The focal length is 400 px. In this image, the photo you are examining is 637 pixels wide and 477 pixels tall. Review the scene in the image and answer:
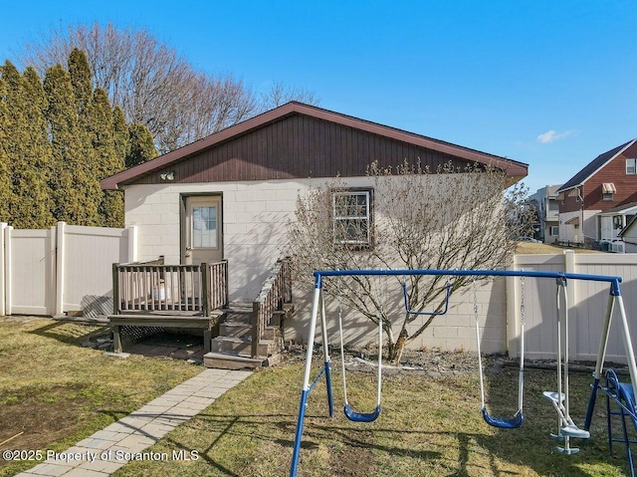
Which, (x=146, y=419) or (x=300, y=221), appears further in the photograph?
(x=300, y=221)

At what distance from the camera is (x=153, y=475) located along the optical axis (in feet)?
10.8

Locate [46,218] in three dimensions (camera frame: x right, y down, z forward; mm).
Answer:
(-7832, -573, 11547)

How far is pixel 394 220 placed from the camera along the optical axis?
23.8ft

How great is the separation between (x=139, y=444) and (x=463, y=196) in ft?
19.3

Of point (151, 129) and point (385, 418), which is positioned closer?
point (385, 418)

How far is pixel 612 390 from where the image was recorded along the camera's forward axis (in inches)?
145

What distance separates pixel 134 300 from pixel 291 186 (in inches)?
137

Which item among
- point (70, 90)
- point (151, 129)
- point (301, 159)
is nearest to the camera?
point (301, 159)

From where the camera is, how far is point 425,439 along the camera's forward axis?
3.97 m

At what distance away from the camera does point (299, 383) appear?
17.9 ft

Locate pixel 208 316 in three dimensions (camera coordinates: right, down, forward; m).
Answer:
(-1.84, 1.30, 6.72)

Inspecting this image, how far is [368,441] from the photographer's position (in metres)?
3.90

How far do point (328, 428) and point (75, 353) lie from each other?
5.10 metres

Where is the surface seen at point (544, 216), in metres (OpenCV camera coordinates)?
(26.68, -2.58, 47.28)

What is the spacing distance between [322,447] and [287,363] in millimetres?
2714

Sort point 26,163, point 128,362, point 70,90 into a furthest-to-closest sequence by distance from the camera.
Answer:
point 70,90
point 26,163
point 128,362

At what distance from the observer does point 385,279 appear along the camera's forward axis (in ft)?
23.9

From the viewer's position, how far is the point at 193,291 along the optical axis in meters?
6.80

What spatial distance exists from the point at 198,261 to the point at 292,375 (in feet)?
11.8

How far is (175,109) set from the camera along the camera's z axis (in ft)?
72.2

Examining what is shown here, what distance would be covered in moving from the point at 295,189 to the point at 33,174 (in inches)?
325

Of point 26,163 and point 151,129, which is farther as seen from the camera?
point 151,129
